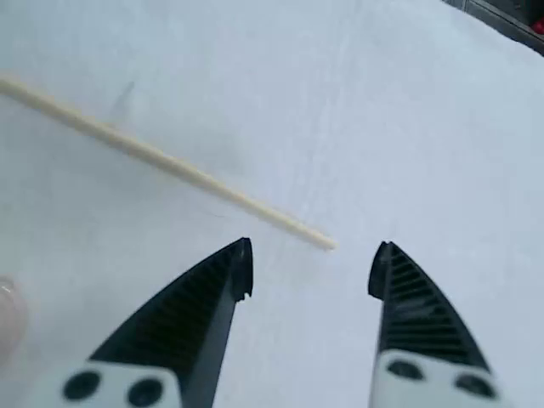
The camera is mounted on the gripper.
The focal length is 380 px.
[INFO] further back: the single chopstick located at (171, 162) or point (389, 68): point (389, 68)
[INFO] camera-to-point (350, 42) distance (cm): 23
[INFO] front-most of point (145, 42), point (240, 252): point (240, 252)
